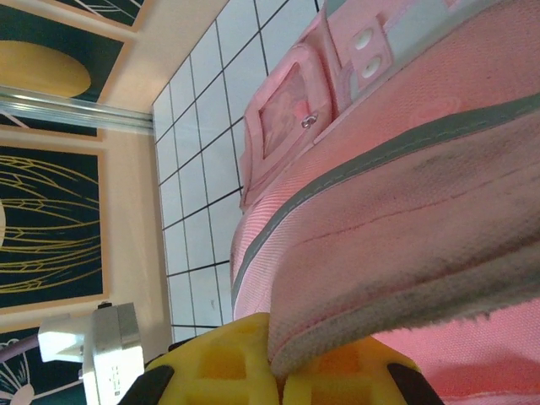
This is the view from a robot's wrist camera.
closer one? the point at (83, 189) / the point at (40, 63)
The point at (40, 63).

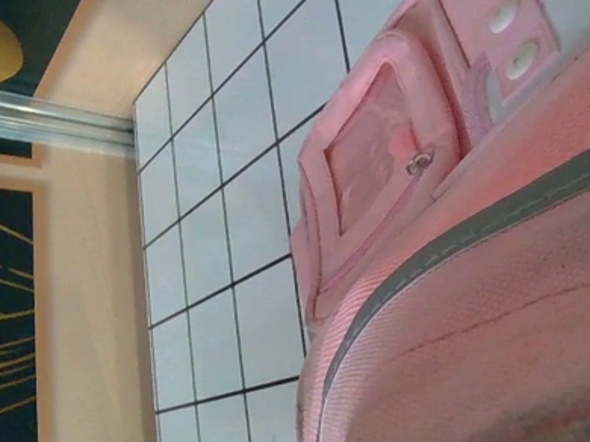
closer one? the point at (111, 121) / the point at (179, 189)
The point at (179, 189).

